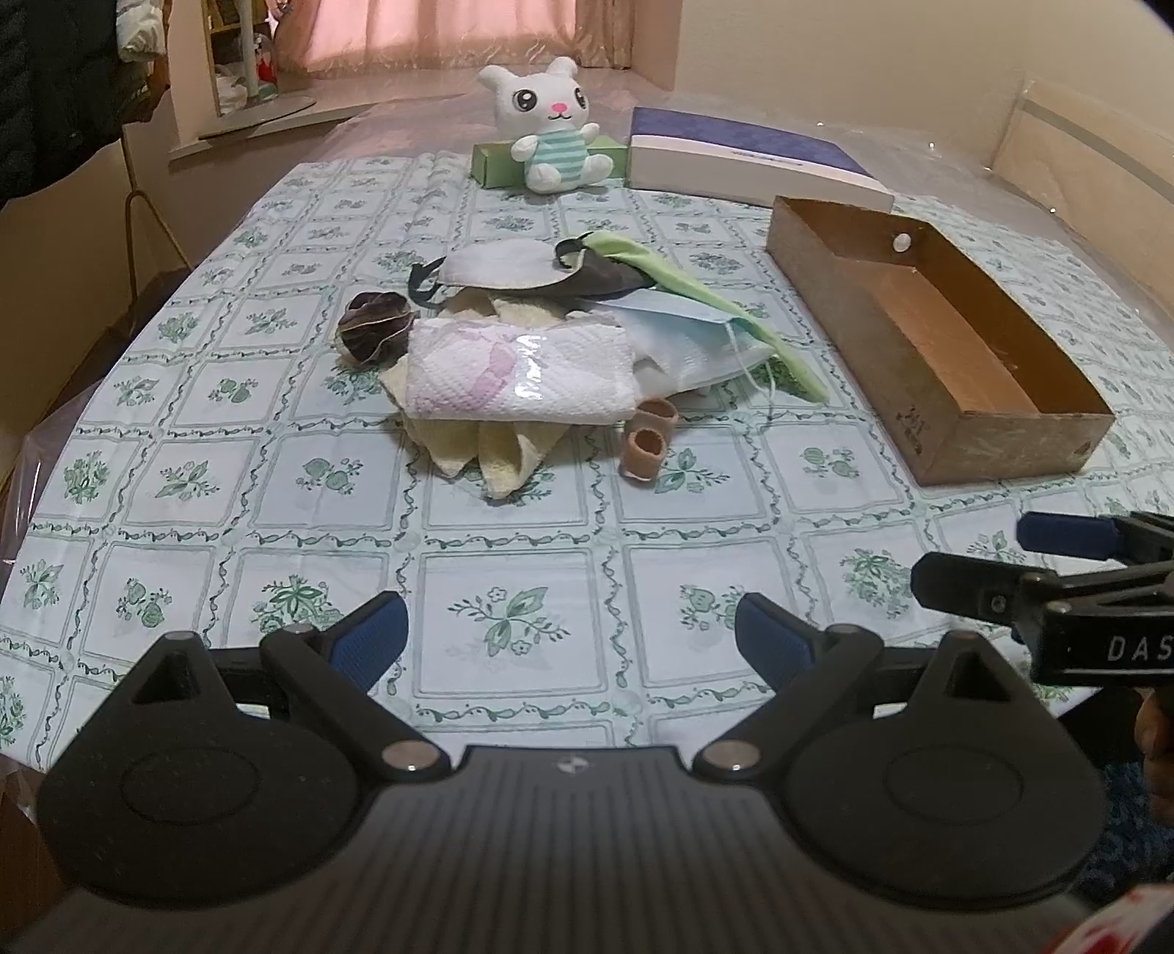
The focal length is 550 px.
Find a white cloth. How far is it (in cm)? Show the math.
Location: (569, 372)
Edge pixels: (408, 367), (631, 373)
Size in pixels = √((631 - 408)² + (373 - 367)²) = 223 px
Real size ≈ 11.7 cm
Depth = focal length · real size / size in pixels = 550 · 11.7 / 223 = 28.9 cm
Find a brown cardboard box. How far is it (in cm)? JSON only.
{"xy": [972, 389], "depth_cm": 38.4}
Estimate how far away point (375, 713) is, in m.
0.07
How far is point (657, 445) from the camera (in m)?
0.29
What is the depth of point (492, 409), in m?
0.27
